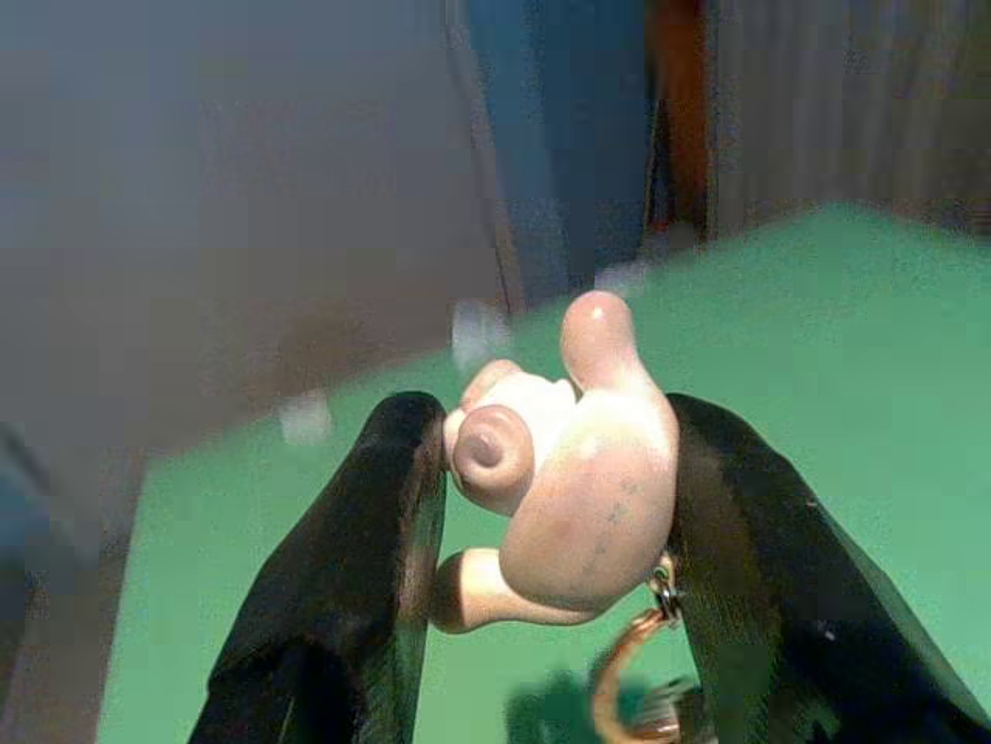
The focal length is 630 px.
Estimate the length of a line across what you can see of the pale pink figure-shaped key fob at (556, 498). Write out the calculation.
True span: about 4.3 cm
Endpoints: (548, 623), (570, 306)
Span in pixels = sqrt((570 - 548)^2 + (623 - 306)^2) = 318 px
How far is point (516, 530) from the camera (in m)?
0.082
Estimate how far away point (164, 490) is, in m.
0.399
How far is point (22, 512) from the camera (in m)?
0.939
